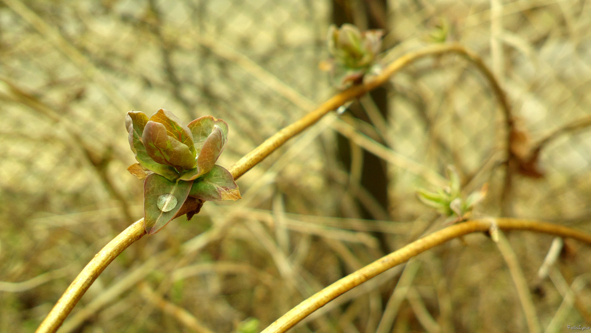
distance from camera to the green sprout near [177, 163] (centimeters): 8
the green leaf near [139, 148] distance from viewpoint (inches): 3
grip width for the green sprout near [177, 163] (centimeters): 2
